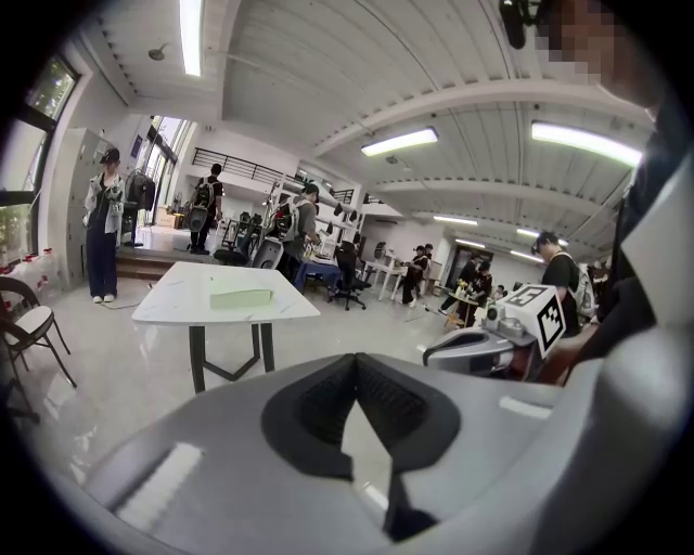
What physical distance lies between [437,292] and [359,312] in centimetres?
409.6

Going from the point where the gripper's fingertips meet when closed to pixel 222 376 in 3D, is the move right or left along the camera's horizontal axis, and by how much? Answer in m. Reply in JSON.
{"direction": "left", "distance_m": 0.910}

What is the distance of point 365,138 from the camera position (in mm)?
2274

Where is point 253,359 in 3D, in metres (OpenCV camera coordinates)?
(-0.787, 0.672, 1.111)

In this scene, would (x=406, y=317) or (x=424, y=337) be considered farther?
(x=406, y=317)

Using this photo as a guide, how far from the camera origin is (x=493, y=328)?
0.594ft

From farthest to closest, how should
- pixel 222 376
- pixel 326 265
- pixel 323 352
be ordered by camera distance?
1. pixel 326 265
2. pixel 323 352
3. pixel 222 376

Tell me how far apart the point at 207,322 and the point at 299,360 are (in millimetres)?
1133

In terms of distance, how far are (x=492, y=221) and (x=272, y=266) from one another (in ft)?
17.841

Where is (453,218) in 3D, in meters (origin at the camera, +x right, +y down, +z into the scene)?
(2.732, -1.536, 3.824)

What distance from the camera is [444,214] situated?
4.743m

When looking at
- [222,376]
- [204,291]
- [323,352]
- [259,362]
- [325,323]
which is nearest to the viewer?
[204,291]

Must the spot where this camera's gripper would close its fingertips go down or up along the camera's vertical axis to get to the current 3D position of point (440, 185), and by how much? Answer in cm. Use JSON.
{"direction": "up", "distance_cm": 192.2}

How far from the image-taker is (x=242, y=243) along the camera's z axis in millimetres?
2519

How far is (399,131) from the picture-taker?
189.1 cm

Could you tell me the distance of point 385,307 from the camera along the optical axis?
3.418 m

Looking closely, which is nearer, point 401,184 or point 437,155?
point 437,155

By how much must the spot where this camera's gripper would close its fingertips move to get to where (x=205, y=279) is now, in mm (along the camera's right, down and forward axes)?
(-755, -36, 563)

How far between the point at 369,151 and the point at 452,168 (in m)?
1.578

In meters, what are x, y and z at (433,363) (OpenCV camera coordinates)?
(0.096, 0.104, 0.167)

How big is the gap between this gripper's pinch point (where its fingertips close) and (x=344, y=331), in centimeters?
210.0

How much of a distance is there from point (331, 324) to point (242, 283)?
1.560m

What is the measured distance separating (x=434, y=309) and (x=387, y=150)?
385.2 centimetres

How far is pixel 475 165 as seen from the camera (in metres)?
1.991

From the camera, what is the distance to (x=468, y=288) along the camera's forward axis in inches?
106.81

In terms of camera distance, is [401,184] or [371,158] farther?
[401,184]

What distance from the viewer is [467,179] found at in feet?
8.107
